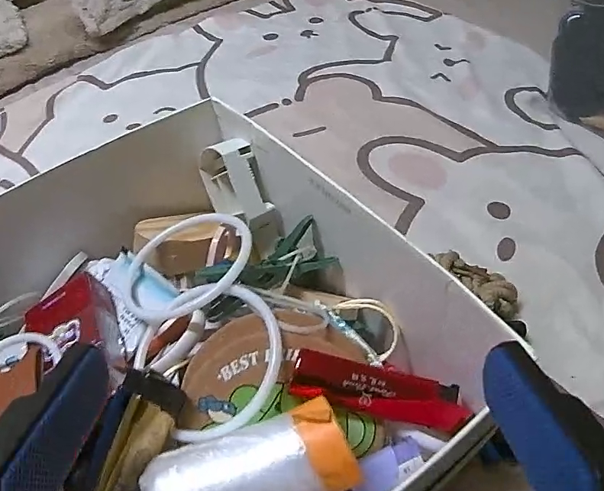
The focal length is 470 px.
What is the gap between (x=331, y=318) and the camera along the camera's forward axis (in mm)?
239

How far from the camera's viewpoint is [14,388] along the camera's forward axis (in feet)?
0.683

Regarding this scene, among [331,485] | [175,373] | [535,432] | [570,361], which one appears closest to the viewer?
[535,432]

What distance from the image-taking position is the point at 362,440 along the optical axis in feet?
0.675

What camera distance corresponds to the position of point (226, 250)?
0.292 m

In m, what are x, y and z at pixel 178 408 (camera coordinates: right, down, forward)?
(-0.056, 0.075, 0.200)

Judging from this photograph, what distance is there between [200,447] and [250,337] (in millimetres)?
60

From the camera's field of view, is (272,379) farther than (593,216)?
No

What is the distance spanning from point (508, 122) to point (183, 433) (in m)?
0.434

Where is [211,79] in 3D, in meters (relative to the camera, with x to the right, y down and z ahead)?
(-0.118, -0.215, 0.576)

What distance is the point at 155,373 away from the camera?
8.02 inches

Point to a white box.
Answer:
[320,181]

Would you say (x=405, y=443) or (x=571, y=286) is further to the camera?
(x=571, y=286)

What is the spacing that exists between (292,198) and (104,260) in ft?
0.451

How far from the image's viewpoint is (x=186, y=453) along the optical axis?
0.177 metres

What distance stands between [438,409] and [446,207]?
214mm

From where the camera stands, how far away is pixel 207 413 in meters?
0.207

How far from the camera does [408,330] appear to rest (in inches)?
9.39
